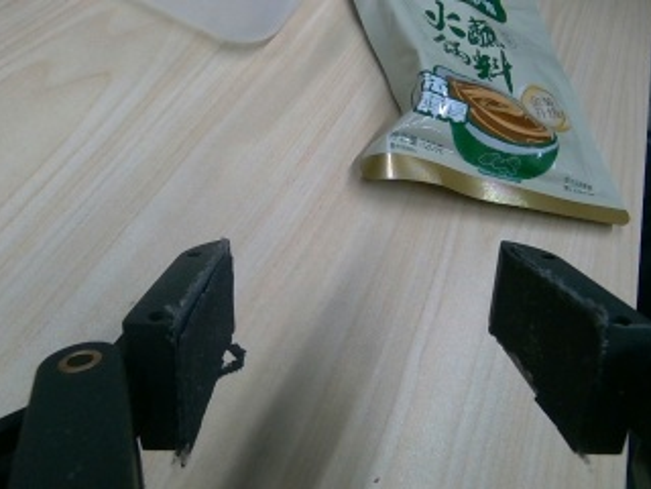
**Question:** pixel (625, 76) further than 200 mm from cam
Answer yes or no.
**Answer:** yes

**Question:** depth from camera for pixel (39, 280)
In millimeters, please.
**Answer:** 135 mm

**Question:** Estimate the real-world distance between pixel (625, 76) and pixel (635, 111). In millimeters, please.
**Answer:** 28 mm

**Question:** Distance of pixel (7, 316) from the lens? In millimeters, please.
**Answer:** 129 mm

